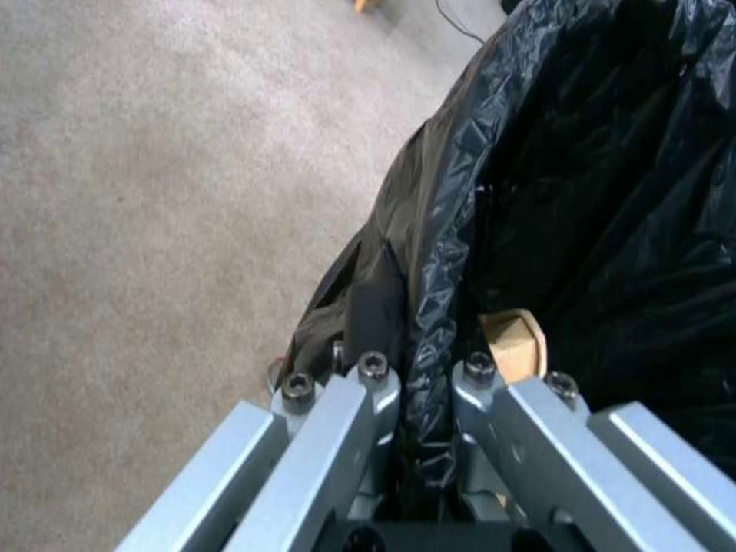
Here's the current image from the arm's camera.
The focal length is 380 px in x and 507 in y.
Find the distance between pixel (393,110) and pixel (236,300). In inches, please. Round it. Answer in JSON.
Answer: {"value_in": 32}
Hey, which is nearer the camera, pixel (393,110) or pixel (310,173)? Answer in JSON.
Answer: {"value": "pixel (310,173)"}
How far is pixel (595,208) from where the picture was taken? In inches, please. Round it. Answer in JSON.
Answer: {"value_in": 7}
